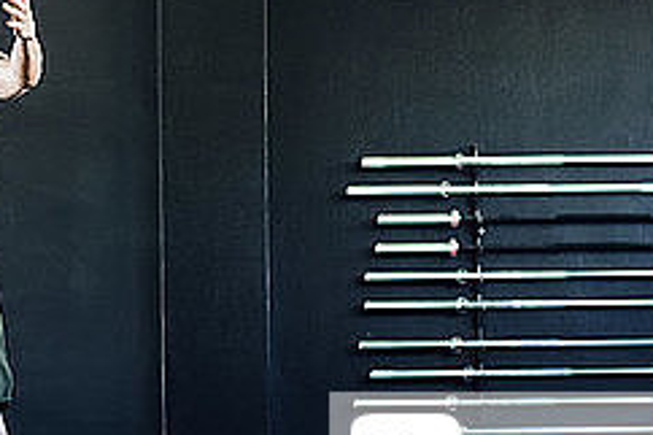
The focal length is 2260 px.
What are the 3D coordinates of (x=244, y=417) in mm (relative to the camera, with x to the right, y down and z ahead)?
(-340, 824, 9319)

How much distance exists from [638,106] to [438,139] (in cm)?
87

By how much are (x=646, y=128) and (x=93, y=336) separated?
2498 millimetres

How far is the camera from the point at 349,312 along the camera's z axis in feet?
31.1

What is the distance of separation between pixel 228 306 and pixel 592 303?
1512mm

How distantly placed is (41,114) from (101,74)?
30cm

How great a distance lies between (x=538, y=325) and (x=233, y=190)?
1410 millimetres

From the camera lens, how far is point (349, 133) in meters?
9.54

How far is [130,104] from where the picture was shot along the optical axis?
945 centimetres

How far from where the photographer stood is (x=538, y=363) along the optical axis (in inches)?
375

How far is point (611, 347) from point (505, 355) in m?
0.45

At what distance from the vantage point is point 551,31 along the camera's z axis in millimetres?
9665

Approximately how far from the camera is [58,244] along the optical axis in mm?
9344

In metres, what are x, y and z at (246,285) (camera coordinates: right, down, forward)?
(-0.33, 0.28, 9.35)

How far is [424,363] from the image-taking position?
9.49 meters

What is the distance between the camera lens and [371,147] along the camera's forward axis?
9528 mm

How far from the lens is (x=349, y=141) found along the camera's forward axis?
954 cm

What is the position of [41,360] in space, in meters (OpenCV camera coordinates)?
(-1.18, 0.59, 9.29)
